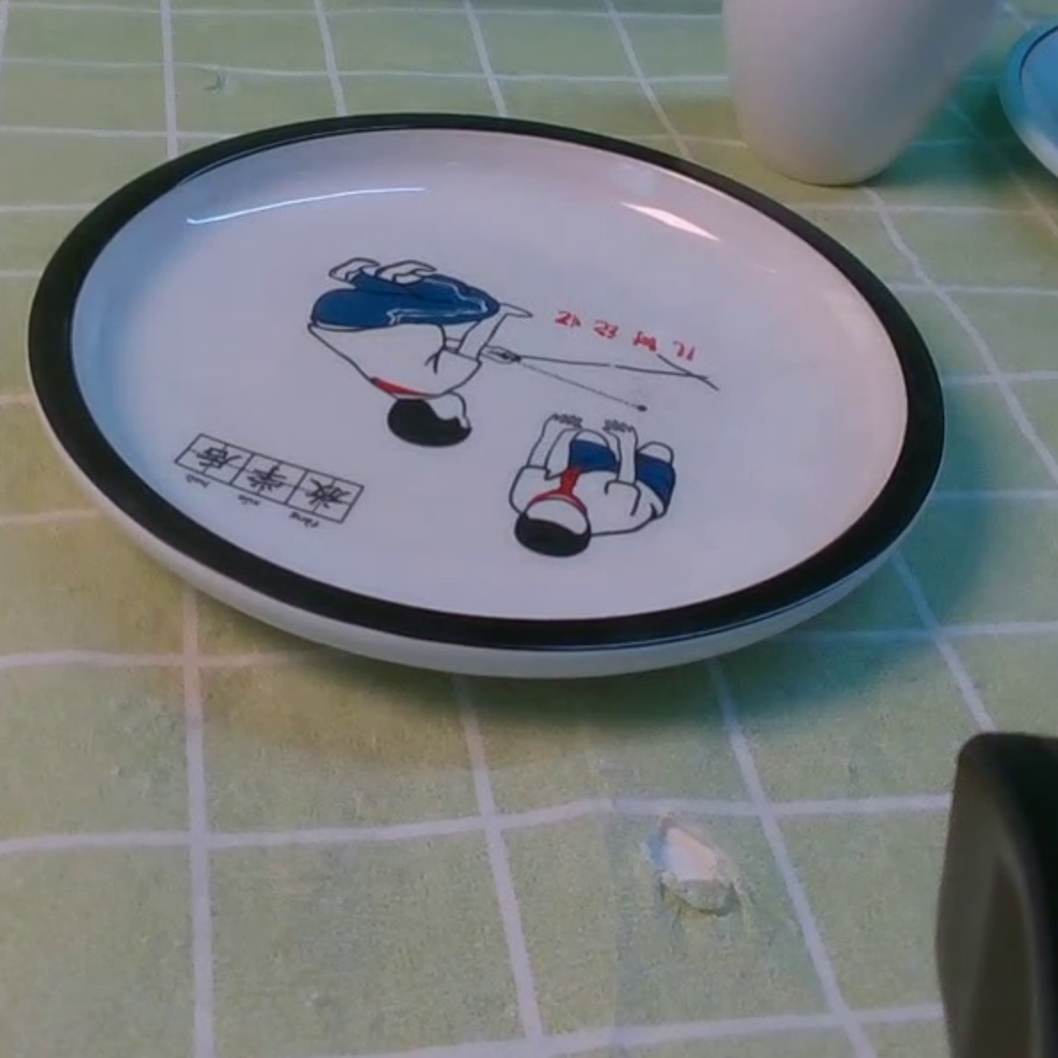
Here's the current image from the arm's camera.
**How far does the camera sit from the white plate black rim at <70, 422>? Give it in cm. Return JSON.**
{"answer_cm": 29.8}

